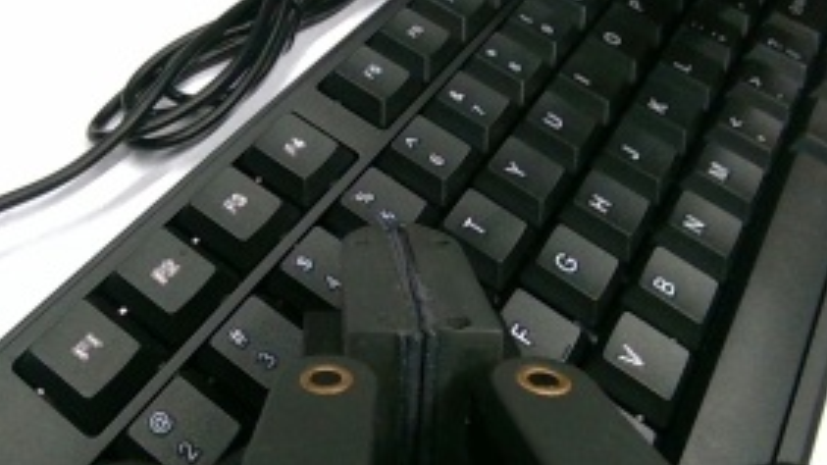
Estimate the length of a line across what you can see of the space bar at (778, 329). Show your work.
Physical size ≈ 1.5 cm
Edges: (737, 314), (806, 340)
Size in pixels = √((806 - 737)² + (340 - 314)²) = 74 px
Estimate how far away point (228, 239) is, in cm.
11.9
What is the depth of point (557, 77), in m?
0.153
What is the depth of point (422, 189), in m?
0.134
